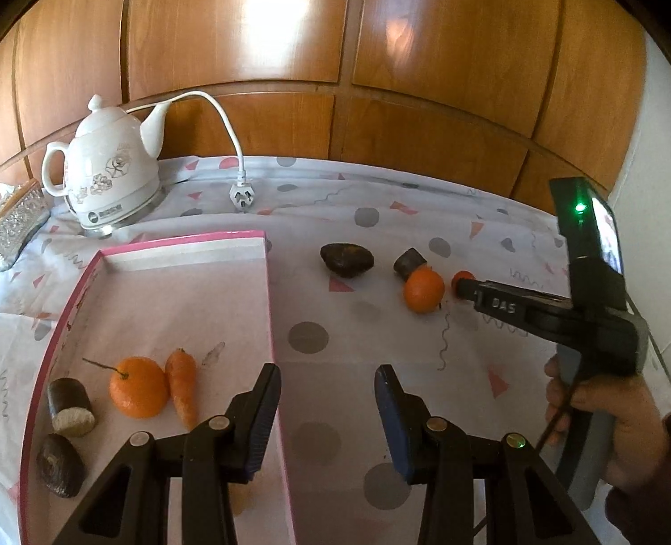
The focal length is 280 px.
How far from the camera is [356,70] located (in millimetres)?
340

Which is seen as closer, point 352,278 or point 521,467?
point 521,467

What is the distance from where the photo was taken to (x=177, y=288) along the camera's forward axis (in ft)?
0.709

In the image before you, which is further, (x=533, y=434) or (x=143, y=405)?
(x=533, y=434)

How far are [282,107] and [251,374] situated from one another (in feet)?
1.286

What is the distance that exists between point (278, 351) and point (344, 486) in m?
0.103

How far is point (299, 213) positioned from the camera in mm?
313

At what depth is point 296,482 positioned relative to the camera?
0.120m

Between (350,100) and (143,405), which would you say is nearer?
(143,405)

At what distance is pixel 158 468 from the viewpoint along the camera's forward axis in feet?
0.177

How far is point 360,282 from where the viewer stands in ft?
0.843

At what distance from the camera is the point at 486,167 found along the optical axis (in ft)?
1.471

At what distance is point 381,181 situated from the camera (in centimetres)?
44.4

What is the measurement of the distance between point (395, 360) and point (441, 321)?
0.069 m

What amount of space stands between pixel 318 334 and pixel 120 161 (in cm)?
32.3

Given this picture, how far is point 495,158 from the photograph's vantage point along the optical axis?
43.5cm

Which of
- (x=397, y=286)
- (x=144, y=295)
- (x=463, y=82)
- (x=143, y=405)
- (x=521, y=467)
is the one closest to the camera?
(x=521, y=467)

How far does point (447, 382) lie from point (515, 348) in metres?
0.101

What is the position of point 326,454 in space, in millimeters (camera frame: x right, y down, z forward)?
(-5, 107, 136)

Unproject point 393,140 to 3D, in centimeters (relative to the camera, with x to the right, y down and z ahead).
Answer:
(9.8, -22.6, 42.3)

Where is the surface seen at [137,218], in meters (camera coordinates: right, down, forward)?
(-0.273, -0.082, 0.306)

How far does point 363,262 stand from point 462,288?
0.316 feet

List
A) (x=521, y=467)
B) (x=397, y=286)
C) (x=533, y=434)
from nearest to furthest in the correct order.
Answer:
(x=521, y=467)
(x=533, y=434)
(x=397, y=286)
